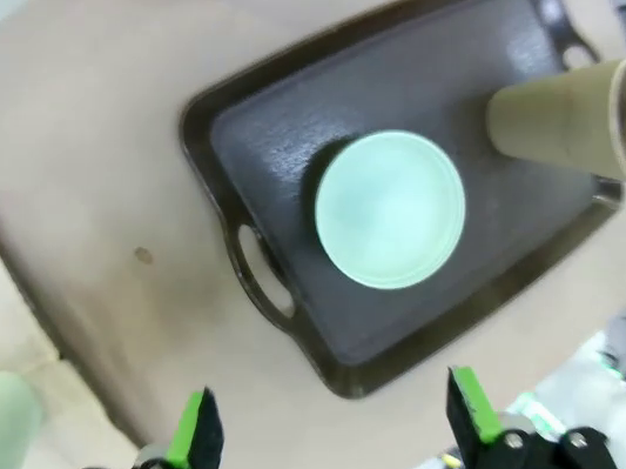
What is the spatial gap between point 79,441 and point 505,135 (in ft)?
1.546

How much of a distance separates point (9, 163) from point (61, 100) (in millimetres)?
64

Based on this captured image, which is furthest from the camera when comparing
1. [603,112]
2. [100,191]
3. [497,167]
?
[497,167]

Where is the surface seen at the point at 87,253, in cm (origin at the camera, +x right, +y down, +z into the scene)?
(-17.6, 1.5, 30.2)

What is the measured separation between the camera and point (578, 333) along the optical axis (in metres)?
0.495

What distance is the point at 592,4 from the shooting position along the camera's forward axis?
40.8cm

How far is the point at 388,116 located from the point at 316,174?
83 millimetres

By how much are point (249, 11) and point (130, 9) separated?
9.4 cm

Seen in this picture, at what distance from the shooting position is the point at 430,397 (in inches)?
17.60

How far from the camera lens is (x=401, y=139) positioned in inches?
12.34

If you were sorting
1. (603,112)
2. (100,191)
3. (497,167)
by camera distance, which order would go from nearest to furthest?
(603,112) < (100,191) < (497,167)

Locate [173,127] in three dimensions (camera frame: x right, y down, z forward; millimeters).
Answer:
(-106, -81, 305)

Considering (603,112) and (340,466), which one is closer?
(603,112)

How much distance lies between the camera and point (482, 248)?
415 mm

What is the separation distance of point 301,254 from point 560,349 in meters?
0.398

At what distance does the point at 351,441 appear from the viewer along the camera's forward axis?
0.425m

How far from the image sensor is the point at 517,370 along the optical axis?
0.473m

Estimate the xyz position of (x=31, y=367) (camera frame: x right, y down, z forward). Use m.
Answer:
(-0.234, 0.111, 0.289)

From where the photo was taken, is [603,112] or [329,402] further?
[329,402]

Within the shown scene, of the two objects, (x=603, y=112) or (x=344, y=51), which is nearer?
(x=603, y=112)

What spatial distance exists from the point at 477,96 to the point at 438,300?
203mm

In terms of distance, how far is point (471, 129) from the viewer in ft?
1.263

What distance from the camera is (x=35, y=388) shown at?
0.292 meters
